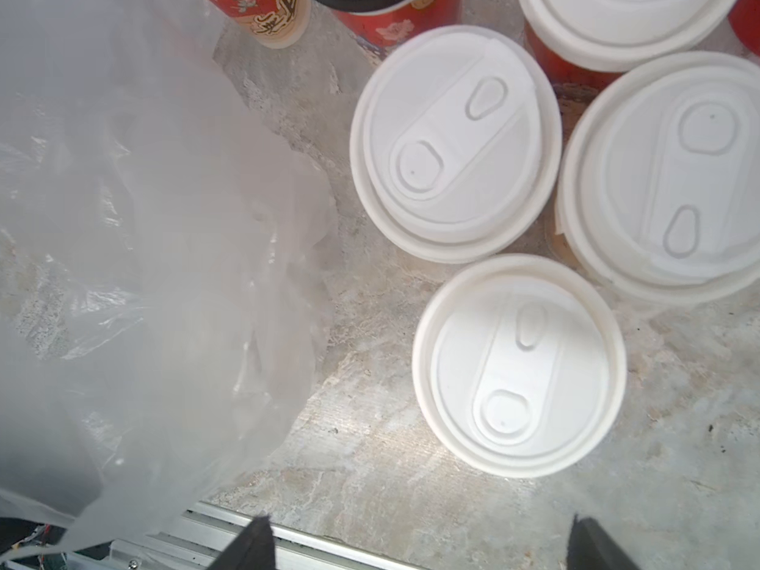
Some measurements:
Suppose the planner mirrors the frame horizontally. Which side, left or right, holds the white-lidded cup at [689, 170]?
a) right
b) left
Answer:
b
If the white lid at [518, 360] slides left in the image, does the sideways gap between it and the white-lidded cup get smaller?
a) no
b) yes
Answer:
a
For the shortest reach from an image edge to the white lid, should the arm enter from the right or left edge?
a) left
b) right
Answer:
b
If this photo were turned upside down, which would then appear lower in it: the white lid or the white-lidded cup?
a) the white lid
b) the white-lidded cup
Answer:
b
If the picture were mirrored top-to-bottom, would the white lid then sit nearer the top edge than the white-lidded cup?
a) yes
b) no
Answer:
a
